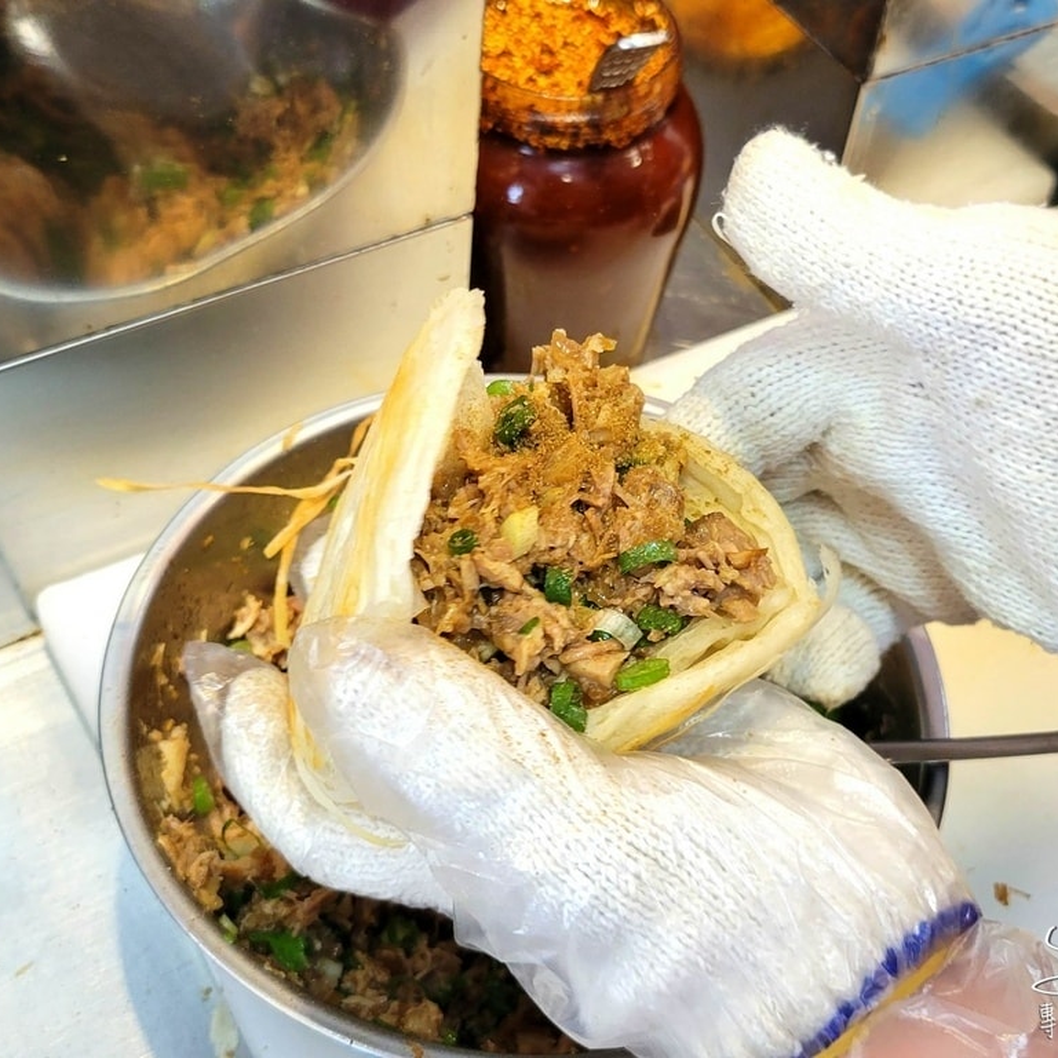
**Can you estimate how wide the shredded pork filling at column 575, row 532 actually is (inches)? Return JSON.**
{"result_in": 3.0}

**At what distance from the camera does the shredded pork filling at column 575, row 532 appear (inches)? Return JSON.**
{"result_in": 14.1}

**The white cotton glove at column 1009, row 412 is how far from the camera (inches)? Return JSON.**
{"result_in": 14.0}

